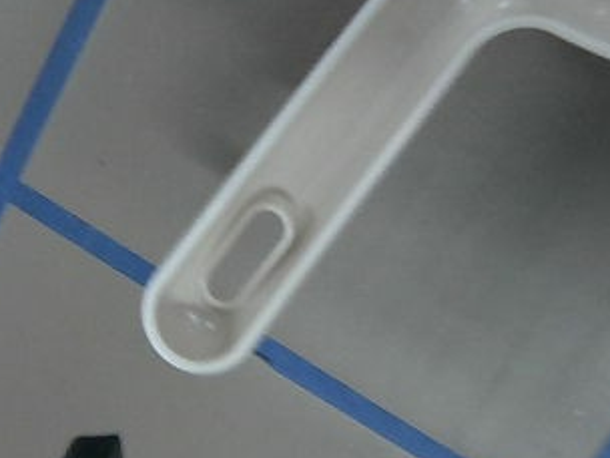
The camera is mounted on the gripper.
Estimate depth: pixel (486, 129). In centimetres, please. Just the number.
31.1

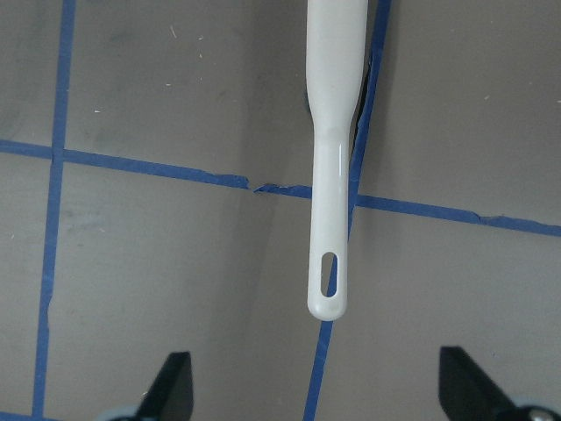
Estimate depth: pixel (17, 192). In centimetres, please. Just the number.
32.8

